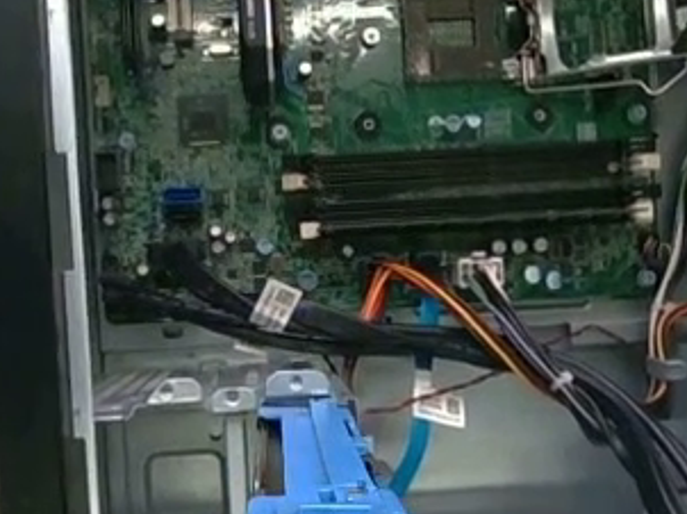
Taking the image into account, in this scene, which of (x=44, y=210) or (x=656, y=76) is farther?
(x=656, y=76)

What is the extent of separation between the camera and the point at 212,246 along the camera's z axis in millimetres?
385

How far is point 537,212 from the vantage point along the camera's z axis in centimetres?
39.3

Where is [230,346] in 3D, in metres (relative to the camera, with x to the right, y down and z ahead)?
(-0.049, 0.039, 0.390)

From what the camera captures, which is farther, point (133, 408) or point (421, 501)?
point (421, 501)

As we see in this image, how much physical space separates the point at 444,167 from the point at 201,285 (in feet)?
0.41

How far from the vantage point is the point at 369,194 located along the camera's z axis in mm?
389

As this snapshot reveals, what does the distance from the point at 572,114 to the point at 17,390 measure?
10.76 inches

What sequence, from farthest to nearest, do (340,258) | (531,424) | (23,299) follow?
(531,424)
(340,258)
(23,299)

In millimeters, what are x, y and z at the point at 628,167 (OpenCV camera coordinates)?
(120, -38, 392)

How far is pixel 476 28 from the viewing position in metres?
0.40

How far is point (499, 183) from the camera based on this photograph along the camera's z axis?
39.4 cm

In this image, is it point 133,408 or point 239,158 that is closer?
point 133,408

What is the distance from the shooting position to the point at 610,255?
0.41 metres

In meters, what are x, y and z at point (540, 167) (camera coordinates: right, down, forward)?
(0.084, -0.038, 0.397)

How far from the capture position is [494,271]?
1.229ft

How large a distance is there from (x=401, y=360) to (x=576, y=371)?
0.218ft

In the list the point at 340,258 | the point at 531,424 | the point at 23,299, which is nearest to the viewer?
the point at 23,299

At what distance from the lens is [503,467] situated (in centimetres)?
41.6

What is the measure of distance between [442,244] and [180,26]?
0.14 m

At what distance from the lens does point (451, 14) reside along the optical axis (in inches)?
15.72

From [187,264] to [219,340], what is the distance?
0.226ft

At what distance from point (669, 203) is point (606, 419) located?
0.395 feet
